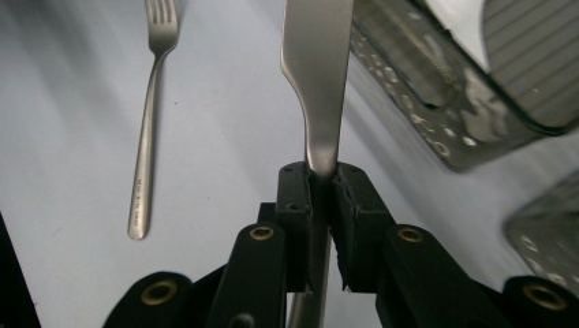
What is the Euclidean distance between the point at (378,254) and the point at (266,120) in centimetres?
Answer:
About 14.0 cm
What's the camera's distance to the point at (250,29) in centimetres?
Answer:
About 21.5 cm
Quick check: how far is the point at (47,163) from the point at (250,29) in centimetres?
Answer:
About 17.7 cm
What's the camera's distance to the point at (378,254) in centimetres?
Answer:
About 7.2 cm
Check whether the distance from the camera to the point at (266,120) is below 8.9 cm.
Answer:
No
